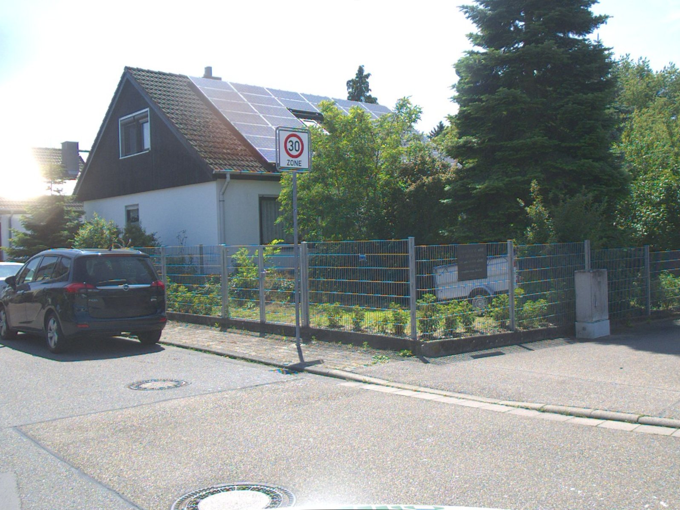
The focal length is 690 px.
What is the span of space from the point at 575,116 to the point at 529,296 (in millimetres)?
4423

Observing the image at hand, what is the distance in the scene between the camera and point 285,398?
749 centimetres

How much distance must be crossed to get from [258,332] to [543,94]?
9.15 metres

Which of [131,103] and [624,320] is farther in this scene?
[131,103]

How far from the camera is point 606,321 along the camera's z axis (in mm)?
12058

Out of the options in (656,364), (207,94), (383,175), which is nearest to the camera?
(656,364)

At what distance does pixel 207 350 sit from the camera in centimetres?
1130

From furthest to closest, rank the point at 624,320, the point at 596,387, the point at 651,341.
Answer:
the point at 624,320, the point at 651,341, the point at 596,387

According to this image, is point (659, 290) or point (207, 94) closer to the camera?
point (659, 290)

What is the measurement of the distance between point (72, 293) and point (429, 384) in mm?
6113

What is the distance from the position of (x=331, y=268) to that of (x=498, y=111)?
20.7 feet

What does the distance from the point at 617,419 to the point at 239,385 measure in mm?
4370

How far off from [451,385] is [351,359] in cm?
216

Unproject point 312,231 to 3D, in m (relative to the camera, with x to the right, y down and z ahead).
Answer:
(-0.77, -0.62, 19.34)

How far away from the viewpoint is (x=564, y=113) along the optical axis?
1532cm

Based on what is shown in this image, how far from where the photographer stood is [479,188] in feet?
50.8

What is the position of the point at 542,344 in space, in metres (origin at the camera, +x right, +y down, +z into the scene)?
(3.34, 1.39, 11.23)

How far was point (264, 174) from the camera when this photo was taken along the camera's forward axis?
19844 mm

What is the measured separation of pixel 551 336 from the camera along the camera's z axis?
1177 cm

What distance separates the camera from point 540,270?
13.4m

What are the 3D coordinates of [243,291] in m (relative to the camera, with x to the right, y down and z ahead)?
(-2.44, 0.89, 17.49)

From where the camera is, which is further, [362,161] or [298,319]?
[362,161]

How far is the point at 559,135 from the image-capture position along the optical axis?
1623 cm
